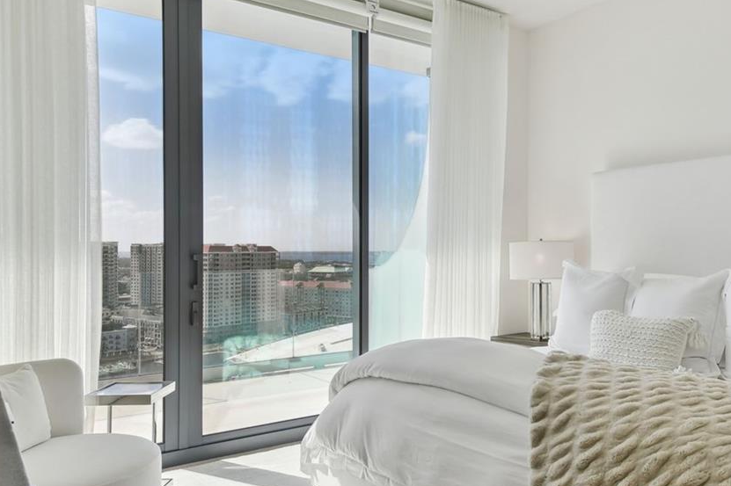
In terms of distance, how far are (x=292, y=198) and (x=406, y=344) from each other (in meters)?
1.51

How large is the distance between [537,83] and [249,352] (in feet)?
8.93

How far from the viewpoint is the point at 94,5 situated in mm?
3140

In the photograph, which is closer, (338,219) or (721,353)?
(721,353)

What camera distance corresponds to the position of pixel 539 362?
2266mm

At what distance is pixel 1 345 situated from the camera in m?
2.94

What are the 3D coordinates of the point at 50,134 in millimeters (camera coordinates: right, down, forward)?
(-1327, -465, 3026)

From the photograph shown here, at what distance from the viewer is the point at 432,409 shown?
2.33 m

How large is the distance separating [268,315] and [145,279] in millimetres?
714

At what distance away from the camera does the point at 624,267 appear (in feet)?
12.5

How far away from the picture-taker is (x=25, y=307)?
9.78 feet

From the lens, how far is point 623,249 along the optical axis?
3822mm

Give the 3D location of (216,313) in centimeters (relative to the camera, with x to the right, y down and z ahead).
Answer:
(-79, 38, 374)

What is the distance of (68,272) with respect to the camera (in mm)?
3061

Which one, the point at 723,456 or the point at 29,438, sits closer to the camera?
the point at 723,456

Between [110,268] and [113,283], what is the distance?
3.0 inches

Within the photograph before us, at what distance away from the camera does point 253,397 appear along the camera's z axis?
391 cm

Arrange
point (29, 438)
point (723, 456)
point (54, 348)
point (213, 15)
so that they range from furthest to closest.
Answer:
point (213, 15) > point (54, 348) > point (29, 438) > point (723, 456)

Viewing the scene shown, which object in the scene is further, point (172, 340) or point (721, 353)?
point (172, 340)

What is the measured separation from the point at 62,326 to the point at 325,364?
156 cm

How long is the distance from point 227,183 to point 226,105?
1.42ft

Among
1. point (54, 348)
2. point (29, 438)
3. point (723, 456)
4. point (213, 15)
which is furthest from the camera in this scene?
point (213, 15)

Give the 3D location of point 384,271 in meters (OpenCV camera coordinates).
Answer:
(0.14, 0.18, 4.28)
